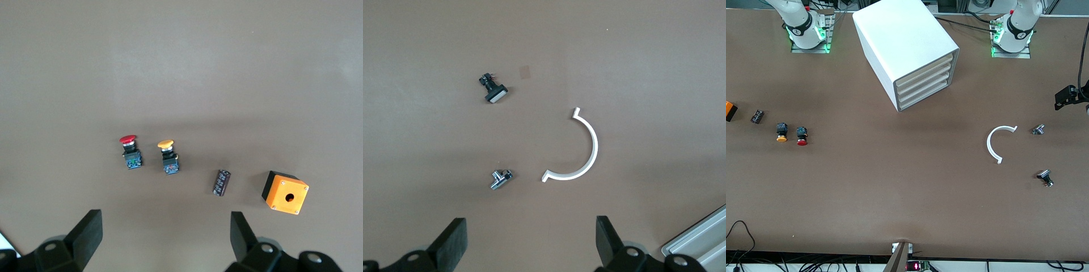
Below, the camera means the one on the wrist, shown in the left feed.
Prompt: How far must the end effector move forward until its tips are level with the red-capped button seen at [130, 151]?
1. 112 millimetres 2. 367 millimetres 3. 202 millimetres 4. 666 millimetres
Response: 2

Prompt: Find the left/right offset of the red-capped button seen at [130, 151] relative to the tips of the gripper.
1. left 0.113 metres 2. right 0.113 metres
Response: 1

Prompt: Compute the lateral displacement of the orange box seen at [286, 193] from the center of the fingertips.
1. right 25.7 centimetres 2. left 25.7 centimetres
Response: 1

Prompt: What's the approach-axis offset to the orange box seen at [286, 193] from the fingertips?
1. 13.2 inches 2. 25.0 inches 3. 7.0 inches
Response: 1

